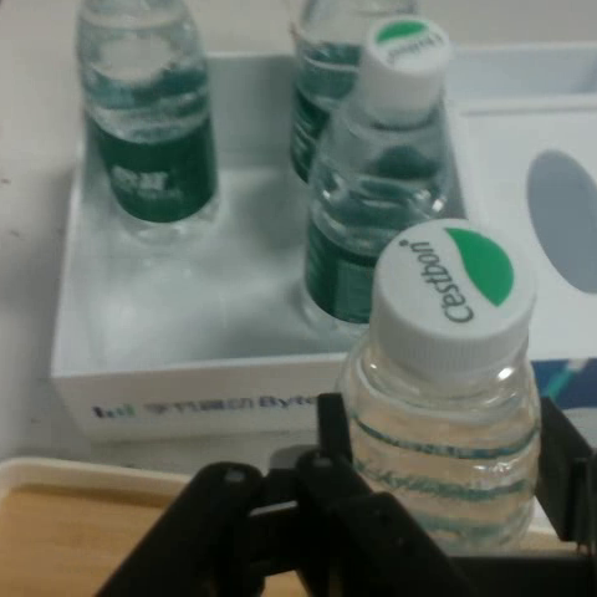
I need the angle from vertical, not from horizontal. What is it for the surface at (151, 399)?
About 1°
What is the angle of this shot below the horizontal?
About 58°
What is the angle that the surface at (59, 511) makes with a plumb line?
About 88°
